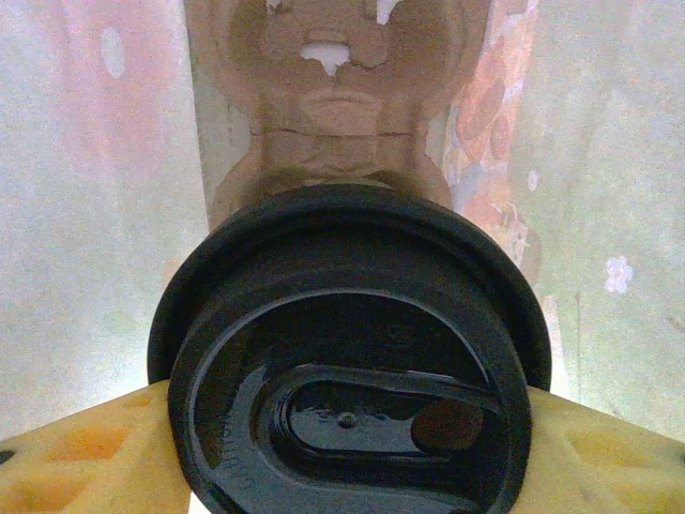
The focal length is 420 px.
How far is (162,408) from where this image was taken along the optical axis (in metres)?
0.080

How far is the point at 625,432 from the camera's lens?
71 mm

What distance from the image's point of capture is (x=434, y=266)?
0.078 metres

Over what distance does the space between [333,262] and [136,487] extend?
4.9cm

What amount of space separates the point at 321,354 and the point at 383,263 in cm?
2.1

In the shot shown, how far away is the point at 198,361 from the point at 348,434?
0.033 metres

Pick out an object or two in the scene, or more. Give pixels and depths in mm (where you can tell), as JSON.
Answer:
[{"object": "brown moulded carrier", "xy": [337, 119]}, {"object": "takeout coffee", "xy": [348, 365], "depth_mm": 79}]

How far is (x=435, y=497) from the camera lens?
3.30 inches

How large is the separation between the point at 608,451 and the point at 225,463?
6.9cm

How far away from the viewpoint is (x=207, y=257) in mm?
84

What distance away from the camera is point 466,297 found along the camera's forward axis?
0.075m

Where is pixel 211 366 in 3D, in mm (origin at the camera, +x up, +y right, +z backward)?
(-20, -24, -77)

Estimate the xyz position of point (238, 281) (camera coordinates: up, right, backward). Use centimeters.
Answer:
(-0.4, -1.9, -7.7)

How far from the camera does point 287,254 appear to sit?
0.259 ft

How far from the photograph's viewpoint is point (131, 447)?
0.068m
